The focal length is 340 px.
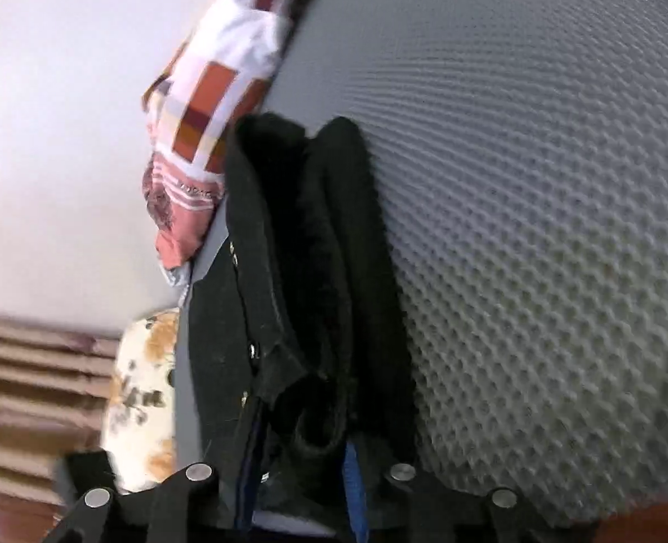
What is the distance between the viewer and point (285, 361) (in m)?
0.112

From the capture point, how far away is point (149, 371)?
89.3 centimetres

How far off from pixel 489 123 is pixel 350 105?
0.395ft

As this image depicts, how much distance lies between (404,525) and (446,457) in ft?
0.149

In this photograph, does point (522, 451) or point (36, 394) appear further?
point (36, 394)

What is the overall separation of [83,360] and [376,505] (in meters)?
1.441

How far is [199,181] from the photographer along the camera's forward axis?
515mm

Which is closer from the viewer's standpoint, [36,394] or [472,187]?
[472,187]

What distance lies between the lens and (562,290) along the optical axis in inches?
3.05

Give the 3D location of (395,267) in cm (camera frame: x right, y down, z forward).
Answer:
(2.6, -0.2, 14.3)

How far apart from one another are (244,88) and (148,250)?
66.3 centimetres

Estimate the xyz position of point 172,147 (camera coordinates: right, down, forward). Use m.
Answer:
(-0.256, -0.211, 0.490)

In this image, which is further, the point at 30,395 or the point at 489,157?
the point at 30,395

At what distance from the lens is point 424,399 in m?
0.112

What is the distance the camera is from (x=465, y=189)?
0.115 metres

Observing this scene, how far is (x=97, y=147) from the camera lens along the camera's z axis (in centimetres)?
60.1

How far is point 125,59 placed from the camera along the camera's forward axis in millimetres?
470

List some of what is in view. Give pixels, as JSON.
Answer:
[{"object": "pants", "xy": [305, 253]}]
